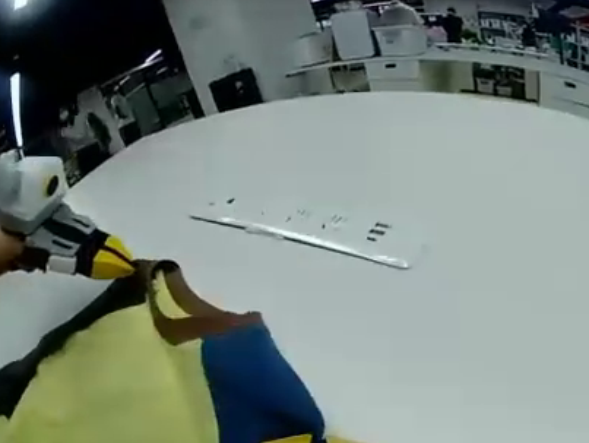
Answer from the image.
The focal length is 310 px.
| d(the garment at column 100, row 414, the strip at column 304, row 234) | 228 mm |
| the spot at column 171, row 132 to the spot at column 328, row 354 straight line | 1338 mm |
| the garment at column 100, row 414 z-depth | 160 mm |
| depth of the spot at column 328, row 354 | 165 mm |
